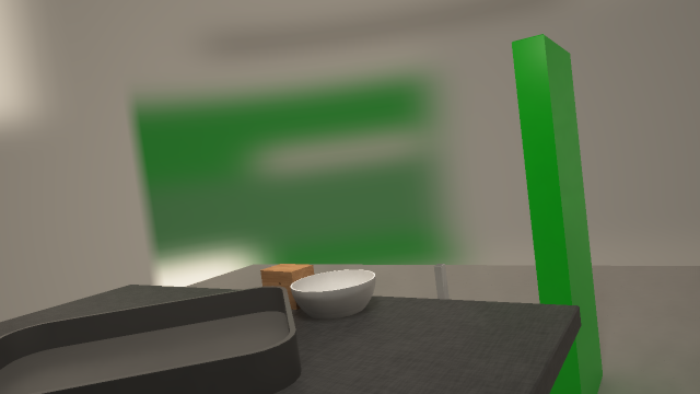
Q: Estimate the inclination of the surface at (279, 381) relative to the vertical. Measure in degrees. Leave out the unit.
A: 0
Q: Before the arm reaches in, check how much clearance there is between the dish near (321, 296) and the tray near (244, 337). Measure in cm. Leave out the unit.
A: 0.7
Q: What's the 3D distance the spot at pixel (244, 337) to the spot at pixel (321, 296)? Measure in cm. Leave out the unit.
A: 12.1
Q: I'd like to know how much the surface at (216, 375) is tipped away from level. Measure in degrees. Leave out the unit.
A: 90
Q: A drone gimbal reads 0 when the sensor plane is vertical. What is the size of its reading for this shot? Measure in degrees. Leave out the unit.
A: 3
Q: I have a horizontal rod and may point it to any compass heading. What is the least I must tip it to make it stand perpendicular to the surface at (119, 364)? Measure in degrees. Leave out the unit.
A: 90
